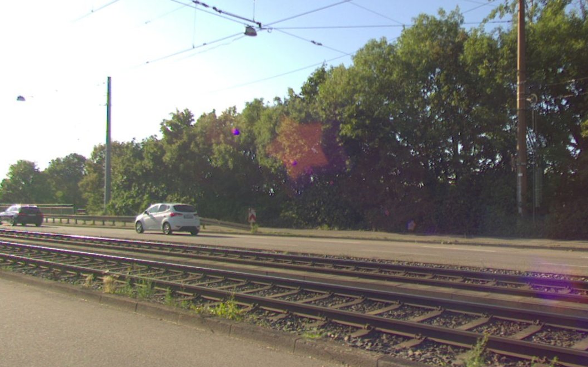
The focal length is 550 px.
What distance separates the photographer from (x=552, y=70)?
2615cm

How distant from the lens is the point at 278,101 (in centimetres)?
4085

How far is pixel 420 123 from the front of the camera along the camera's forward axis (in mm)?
29386

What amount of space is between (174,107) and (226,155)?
1048cm

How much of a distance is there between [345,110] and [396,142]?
13.2ft

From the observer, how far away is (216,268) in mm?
11661

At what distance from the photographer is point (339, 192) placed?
105 ft

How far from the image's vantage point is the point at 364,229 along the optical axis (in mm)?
30382

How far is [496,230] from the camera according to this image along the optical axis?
83.6ft

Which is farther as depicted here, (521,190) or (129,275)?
(521,190)

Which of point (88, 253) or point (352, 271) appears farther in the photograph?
point (88, 253)

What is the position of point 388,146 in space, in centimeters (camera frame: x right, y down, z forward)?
(496, -191, 2875)

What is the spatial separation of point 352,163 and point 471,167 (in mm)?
6328

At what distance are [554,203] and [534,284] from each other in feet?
55.2

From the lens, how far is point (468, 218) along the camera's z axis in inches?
1048

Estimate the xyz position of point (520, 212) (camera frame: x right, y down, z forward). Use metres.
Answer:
(10.49, 1.29, 24.70)

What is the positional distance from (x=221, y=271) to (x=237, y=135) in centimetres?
2898

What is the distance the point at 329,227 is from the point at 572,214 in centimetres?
1378

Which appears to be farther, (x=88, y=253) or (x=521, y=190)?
(x=521, y=190)

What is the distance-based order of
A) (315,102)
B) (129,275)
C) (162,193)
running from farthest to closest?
(162,193), (315,102), (129,275)

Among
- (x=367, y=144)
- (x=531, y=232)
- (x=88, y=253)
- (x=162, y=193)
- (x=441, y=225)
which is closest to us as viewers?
(x=88, y=253)

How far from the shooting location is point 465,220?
26.6 meters

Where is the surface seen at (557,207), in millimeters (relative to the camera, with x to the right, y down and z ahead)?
(11864, 1031, 23882)
